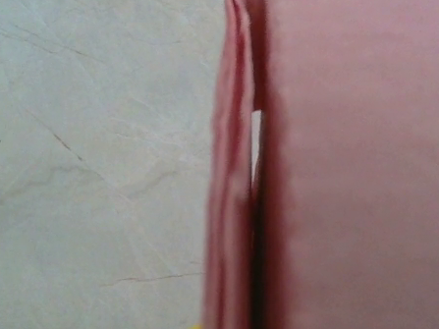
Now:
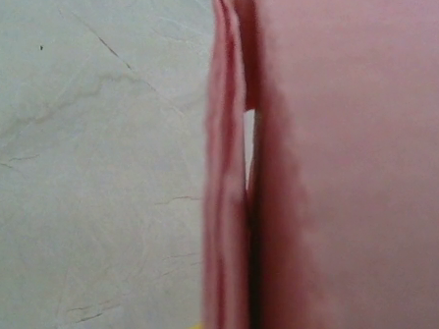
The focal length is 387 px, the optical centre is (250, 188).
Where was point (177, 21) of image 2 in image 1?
[127, 120]
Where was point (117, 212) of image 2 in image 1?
[60, 294]
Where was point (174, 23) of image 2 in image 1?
[124, 122]
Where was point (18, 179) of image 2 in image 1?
out of view
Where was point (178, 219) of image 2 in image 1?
[122, 301]
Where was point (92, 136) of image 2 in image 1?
[41, 221]
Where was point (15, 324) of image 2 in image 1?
out of view
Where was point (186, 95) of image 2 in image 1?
[133, 184]
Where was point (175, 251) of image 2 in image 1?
out of view
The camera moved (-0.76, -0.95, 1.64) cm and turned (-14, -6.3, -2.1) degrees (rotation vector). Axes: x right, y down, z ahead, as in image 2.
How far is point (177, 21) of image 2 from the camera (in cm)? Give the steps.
Match in image 1: (127, 120)
Lens distortion: small
Corrected for the turn = (127, 120) rotated by (14, 6.3, 2.1) degrees = (169, 16)
Parallax in x = 169 - 177 = -8 px, too small to triangulate
Depth by eye ≈ 19.7 cm
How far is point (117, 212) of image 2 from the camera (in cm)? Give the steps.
Match in image 1: (60, 294)
Lens distortion: small
Corrected for the turn = (60, 294) rotated by (14, 6.3, 2.1) degrees = (114, 189)
Parallax in y = 189 - 212 = -23 px
Pixels from centre = 189 - 188 = 1 px
Depth = (focal length × move down - pixels from centre × move ahead) / parallax = (387 × (-0.95) - 1 × 1.64) / (-23) = (-367.65 - 1.64) / (-23) = -369.29 / (-23) = 16.1 cm
